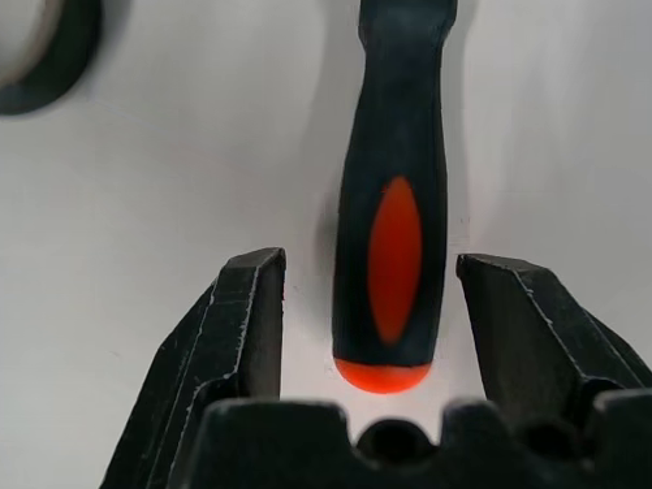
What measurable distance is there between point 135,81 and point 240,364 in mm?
87

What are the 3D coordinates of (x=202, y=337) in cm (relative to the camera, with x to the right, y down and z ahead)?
(-1.6, 1.2, 6.9)

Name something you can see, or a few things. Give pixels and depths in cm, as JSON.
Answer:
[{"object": "screwdriver handle", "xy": [385, 249], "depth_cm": 10.8}]

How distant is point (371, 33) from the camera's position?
0.112 metres

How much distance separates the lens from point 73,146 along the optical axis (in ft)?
0.412

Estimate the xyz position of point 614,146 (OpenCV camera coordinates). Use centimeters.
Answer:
(6.8, -2.3, 11.9)

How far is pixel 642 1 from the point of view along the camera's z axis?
0.118m

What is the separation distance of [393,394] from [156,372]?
70 millimetres

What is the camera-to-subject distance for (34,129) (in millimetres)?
126

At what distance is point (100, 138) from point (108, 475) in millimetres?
91

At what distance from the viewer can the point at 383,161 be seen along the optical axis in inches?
4.27

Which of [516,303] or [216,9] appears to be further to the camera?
[216,9]

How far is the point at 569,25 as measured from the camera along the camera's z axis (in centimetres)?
11.9

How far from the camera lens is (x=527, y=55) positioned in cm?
11.9

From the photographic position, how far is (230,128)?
0.406ft

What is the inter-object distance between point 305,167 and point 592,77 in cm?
7.0

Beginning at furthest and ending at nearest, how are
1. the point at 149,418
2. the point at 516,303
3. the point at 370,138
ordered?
the point at 370,138 → the point at 516,303 → the point at 149,418
